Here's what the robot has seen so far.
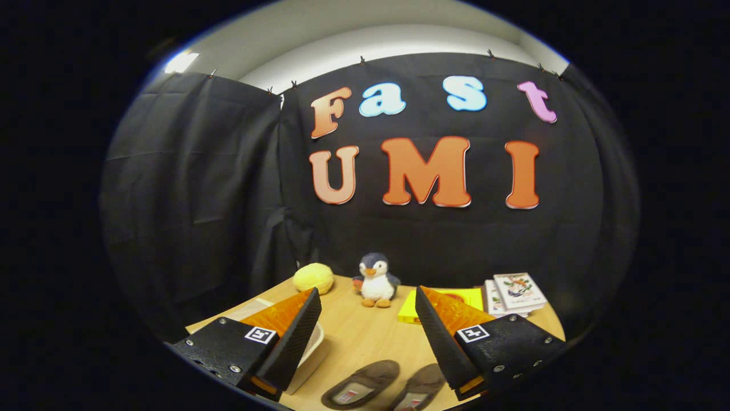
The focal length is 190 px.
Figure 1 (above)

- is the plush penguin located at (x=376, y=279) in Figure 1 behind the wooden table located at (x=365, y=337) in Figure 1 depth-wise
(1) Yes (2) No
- (1) Yes
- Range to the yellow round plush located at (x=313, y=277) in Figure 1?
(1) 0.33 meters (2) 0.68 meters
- (2) 0.68 meters
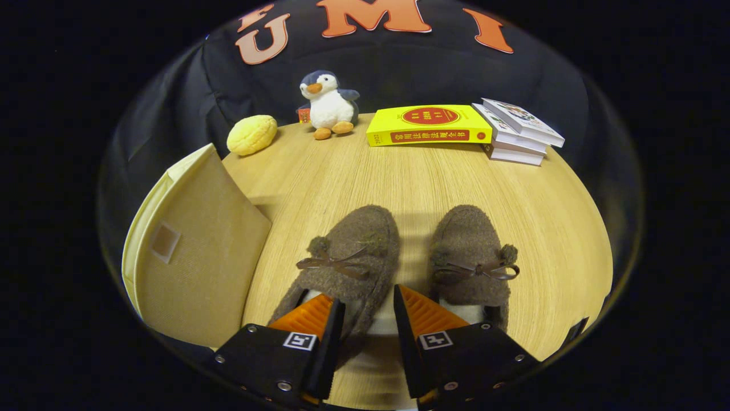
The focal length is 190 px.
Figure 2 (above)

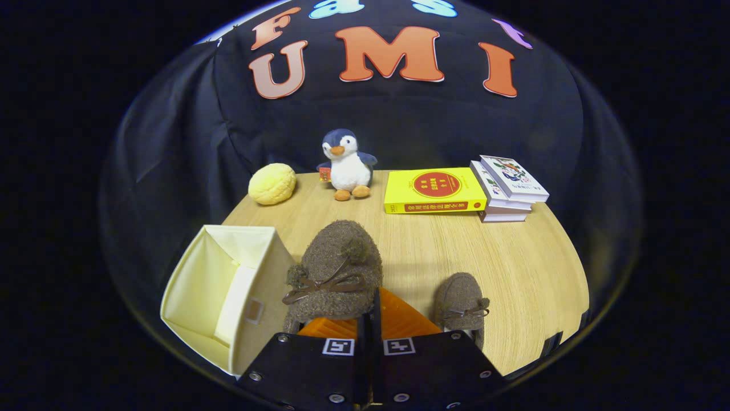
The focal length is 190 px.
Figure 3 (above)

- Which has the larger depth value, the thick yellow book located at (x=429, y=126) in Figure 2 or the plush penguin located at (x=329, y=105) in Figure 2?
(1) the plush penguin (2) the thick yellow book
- (1) the plush penguin
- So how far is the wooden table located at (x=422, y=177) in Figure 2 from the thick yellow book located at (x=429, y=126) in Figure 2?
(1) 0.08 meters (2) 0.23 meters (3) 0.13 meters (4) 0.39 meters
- (3) 0.13 meters
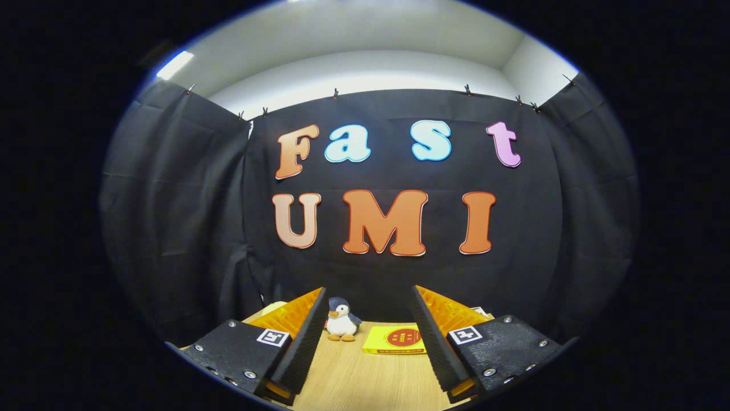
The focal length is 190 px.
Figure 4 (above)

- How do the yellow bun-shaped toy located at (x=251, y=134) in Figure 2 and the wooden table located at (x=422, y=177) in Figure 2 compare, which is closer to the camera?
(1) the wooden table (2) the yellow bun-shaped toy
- (1) the wooden table
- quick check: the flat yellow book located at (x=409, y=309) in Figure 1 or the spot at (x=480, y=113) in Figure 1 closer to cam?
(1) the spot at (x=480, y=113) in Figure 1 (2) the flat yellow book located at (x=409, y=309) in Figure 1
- (2) the flat yellow book located at (x=409, y=309) in Figure 1
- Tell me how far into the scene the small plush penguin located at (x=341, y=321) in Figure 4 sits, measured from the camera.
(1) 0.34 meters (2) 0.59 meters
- (2) 0.59 meters
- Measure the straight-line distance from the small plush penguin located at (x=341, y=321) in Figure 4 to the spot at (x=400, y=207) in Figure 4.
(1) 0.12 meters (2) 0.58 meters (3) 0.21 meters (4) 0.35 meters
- (2) 0.58 meters
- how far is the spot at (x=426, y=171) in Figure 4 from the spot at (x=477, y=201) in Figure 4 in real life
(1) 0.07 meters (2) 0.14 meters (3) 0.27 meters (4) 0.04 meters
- (3) 0.27 meters
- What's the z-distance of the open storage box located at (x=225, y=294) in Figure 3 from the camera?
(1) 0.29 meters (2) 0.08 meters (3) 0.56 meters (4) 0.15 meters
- (1) 0.29 meters
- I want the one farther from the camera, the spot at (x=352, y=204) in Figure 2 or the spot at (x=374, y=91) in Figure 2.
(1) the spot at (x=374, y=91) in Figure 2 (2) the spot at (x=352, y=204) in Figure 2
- (1) the spot at (x=374, y=91) in Figure 2
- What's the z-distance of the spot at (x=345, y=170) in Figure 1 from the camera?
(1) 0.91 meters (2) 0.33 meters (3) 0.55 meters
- (1) 0.91 meters
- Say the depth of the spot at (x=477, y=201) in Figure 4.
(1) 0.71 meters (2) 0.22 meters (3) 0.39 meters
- (1) 0.71 meters
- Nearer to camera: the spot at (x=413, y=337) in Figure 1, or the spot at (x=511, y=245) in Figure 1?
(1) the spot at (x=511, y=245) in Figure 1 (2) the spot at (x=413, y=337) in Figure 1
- (2) the spot at (x=413, y=337) in Figure 1
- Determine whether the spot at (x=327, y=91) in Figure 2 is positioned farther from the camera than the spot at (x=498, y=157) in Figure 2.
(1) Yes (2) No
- (1) Yes
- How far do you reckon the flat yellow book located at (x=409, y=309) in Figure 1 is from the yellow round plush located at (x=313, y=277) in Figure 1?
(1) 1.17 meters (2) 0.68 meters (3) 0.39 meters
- (3) 0.39 meters
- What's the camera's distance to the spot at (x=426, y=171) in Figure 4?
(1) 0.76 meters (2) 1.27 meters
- (1) 0.76 meters
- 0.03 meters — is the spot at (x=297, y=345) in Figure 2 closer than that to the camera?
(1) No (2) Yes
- (1) No
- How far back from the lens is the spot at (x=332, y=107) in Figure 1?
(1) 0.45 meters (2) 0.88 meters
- (2) 0.88 meters
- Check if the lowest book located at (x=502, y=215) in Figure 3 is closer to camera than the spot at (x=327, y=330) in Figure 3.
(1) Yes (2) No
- (2) No
